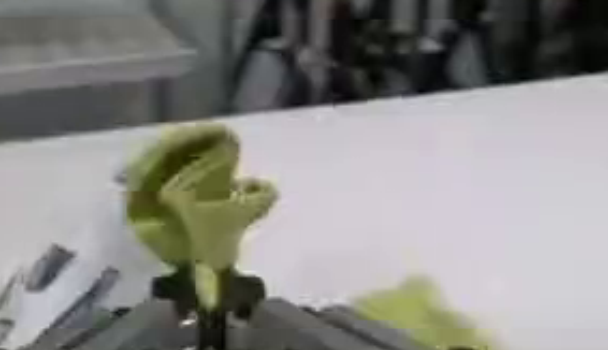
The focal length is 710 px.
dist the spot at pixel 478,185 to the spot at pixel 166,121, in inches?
Roughly 39 inches
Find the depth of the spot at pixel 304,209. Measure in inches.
Roughly 21 inches
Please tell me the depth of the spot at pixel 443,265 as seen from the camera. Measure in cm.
Roughly 47 centimetres
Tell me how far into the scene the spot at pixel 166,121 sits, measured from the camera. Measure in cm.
Roughly 146 centimetres
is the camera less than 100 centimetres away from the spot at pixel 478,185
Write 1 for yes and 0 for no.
1
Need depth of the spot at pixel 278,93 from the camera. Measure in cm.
Roughly 134 centimetres
